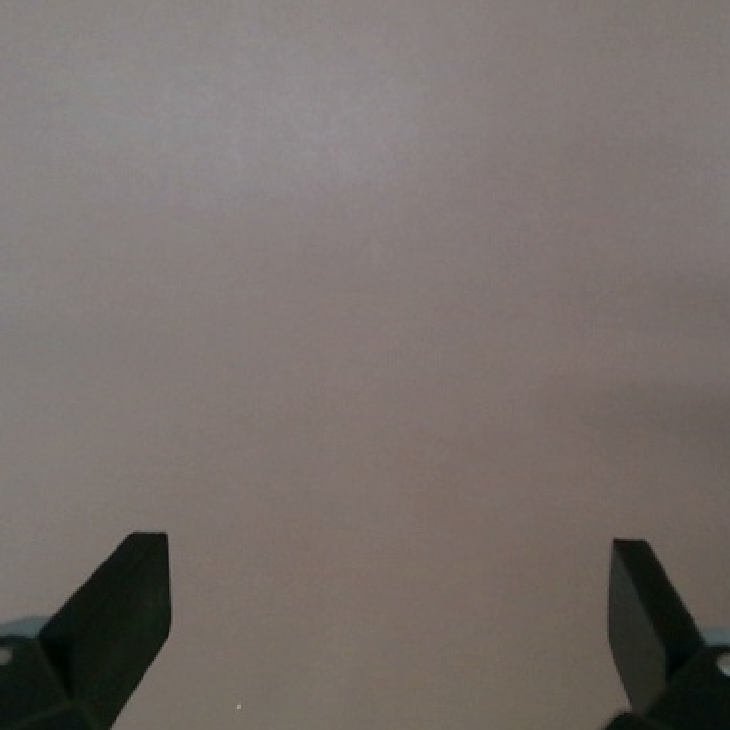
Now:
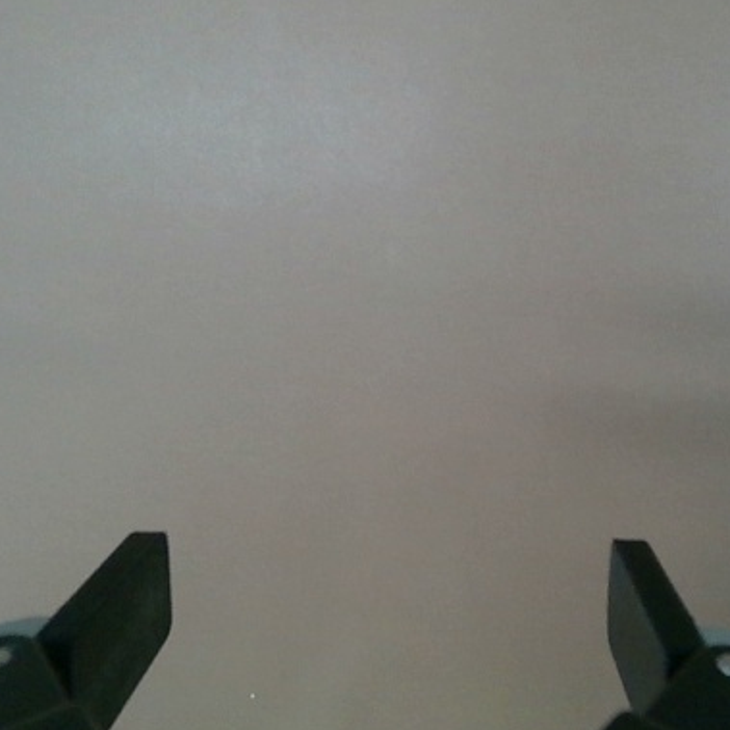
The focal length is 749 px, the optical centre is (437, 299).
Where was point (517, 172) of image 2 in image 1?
[505, 169]
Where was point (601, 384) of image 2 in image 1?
[595, 389]
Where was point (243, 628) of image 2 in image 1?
[228, 638]
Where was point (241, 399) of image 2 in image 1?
[223, 404]
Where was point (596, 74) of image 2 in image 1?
[587, 65]
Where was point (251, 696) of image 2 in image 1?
[237, 706]
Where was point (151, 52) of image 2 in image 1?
[126, 47]
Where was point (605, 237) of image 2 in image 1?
[598, 237]
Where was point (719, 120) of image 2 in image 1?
[718, 113]
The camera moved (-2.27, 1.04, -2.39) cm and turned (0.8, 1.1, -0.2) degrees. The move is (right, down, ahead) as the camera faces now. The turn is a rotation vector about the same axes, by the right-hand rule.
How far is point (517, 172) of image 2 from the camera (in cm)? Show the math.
In image 1: (505, 169)
Lens distortion: small
With the camera's turn undone = (505, 169) rotated by (-0.8, -1.1, 0.2) degrees = (491, 180)
Parallax in x = 491 - 517 = -26 px
Pixels from centre = 491 - 437 = 54 px
Depth = (focal length * move right - pixels from centre * move ahead) / parallax = (749 * (-2.27) - 54 * (-2.39)) / (-26) = (-1700.23 - (-129.06)) / (-26) = -1571.17 / (-26) = 60.4 cm
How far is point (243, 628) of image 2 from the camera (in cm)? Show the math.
In image 1: (228, 638)
Lens distortion: small
With the camera's turn undone = (228, 638) rotated by (-0.8, -1.1, 0.2) degrees = (210, 652)
Parallax in x = 210 - 243 = -33 px
Pixels from centre = 210 - 437 = -227 px
Depth = (focal length * move right - pixels from centre * move ahead) / parallax = (749 * (-2.27) - (-227) * (-2.39)) / (-33) = (-1700.23 - 542.53) / (-33) = -2242.76 / (-33) = 68.0 cm
